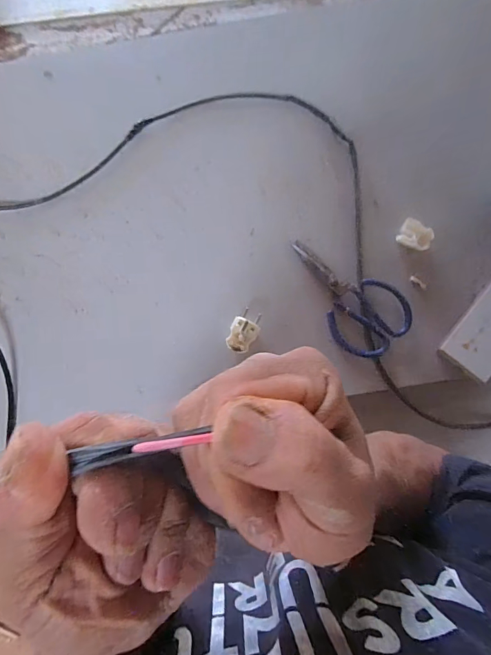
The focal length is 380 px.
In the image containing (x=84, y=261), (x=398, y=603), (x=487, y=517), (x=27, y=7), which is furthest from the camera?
(x=27, y=7)

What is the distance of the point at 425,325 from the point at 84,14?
2.579ft

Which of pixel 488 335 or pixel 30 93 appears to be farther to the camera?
pixel 30 93

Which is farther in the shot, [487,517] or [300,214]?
[300,214]

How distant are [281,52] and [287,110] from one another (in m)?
0.10

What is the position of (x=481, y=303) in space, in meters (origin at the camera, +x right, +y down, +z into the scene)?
(0.316, -0.033, 0.515)

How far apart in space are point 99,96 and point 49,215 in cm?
20.5

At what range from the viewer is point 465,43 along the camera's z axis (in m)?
0.56

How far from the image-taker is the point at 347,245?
1.788 ft

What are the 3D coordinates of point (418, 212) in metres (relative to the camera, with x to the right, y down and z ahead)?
(0.248, -0.165, 0.551)

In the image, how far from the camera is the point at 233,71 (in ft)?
1.93

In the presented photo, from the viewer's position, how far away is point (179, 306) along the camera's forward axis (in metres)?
0.55

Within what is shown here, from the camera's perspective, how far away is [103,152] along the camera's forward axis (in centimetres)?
57.9

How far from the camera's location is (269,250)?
1.809ft

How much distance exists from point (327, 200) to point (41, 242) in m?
0.42

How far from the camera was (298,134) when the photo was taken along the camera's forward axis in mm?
560

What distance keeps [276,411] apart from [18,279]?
1.808 ft

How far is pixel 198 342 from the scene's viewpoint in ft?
1.79

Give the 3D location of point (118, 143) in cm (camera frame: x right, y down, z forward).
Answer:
(-19.1, -27.9, 58.0)

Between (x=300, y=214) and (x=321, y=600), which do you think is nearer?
(x=321, y=600)

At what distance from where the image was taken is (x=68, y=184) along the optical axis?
57.8 cm

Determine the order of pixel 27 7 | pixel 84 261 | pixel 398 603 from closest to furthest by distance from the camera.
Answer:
1. pixel 398 603
2. pixel 84 261
3. pixel 27 7

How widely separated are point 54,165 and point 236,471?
615mm
